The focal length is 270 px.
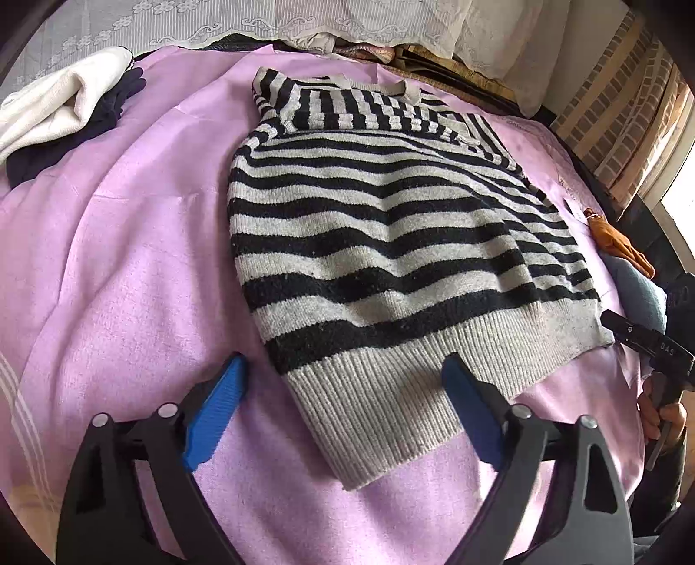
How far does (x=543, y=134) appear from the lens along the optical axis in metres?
0.521

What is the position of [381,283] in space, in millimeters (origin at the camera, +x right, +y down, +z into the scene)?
(18, -1, 129)

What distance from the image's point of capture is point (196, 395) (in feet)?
0.244

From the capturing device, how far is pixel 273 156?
180mm

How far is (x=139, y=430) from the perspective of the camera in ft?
0.174

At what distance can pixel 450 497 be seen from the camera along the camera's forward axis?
8.5 cm

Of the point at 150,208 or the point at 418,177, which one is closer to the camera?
the point at 150,208

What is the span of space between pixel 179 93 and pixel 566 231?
1.809ft

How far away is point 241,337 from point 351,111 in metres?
0.260

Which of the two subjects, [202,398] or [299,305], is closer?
[202,398]

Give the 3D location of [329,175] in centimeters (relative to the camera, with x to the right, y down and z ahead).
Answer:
(-1.1, -7.8, 17.8)

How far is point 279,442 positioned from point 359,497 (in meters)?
0.041

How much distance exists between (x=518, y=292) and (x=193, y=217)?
0.211 meters

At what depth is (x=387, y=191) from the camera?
18.5 centimetres

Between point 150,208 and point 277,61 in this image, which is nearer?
point 150,208

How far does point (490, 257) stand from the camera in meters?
0.165

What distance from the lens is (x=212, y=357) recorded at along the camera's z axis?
0.104 meters

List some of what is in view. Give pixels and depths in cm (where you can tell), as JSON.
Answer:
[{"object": "dark navy garment", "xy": [71, 145]}, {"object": "pink-lilac fleece blanket", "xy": [113, 278]}, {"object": "black-and-grey striped knit sweater", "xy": [382, 244], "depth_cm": 15.2}]
